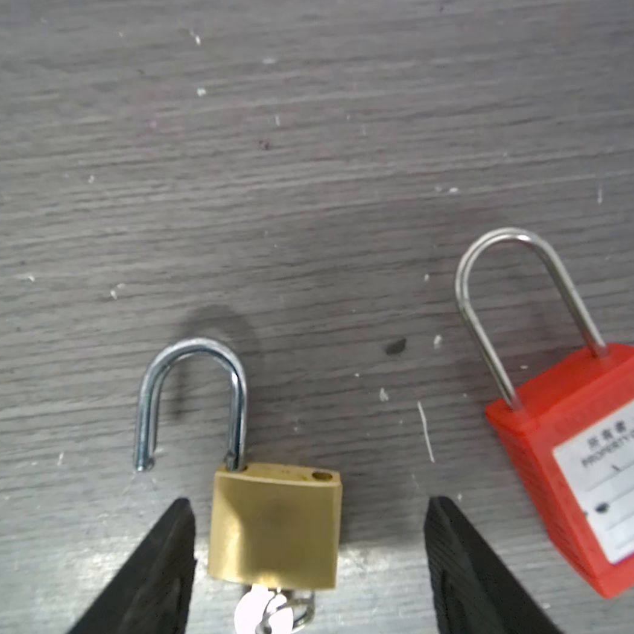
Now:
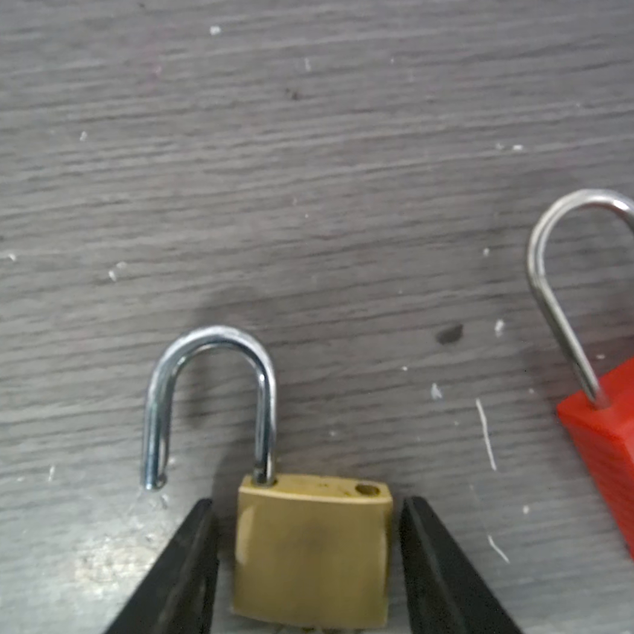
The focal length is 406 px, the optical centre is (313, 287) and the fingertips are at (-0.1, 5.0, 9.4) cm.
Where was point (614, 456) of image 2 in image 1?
[522, 450]
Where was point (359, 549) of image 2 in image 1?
[314, 525]
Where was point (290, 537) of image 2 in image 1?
[256, 513]
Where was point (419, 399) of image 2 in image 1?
[369, 401]
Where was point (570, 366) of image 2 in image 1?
[492, 375]
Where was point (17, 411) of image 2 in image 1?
[33, 406]
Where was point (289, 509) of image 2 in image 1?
[256, 490]
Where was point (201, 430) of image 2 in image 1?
[185, 424]
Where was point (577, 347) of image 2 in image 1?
[496, 359]
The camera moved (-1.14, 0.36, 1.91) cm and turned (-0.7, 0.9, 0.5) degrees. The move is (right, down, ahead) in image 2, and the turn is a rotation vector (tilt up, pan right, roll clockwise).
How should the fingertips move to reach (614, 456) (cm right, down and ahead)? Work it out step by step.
Match in image 1: (522, 450)
Lens distortion: small
Corrected for the turn = (522, 450) rotated by (0.7, -0.9, -0.5) degrees = (514, 441)
Shift in x = 514 - 614 = -100 px
Pixels from centre = 514 - 313 = 201 px
Depth = (focal length * move right - pixels from centre * move ahead) / shift = (406 * (-1.14) - 201 * 1.91) / (-100) = (-462.84 - 383.91) / (-100) = -846.75 / (-100) = 8.5 cm
Right of the camera ~ 6.3 cm
Down from the camera ~ 3.3 cm
Offset = (right, down, depth) - fingertips = (6.3, 3.3, 8.5) - (-0.1, 5.0, 9.4) = (6.4, -1.7, -0.9) cm
If I closed now, would that point be between the fingertips? no
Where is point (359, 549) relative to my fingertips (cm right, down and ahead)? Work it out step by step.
Match in image 1: (314, 525)
Lens distortion: small
Corrected for the turn = (314, 525) rotated by (0.7, -0.9, -0.5) degrees = (310, 518)
Shift in x = 310 - 359 = -49 px
Pixels from centre = 310 - 313 = -3 px
Depth = (focal length * move right - pixels from centre * move ahead) / shift = (406 * (-1.14) - (-3) * 1.91) / (-49) = (-462.84 - (-5.73)) / (-49) = -457.11 / (-49) = 9.3 cm
Right of the camera ~ 1.1 cm
Down from the camera ~ 5.6 cm
Offset = (right, down, depth) - fingertips = (1.1, 5.6, 9.3) - (-0.1, 5.0, 9.4) = (1.2, 0.6, -0.1) cm
If I closed now, would that point be between the fingertips? yes
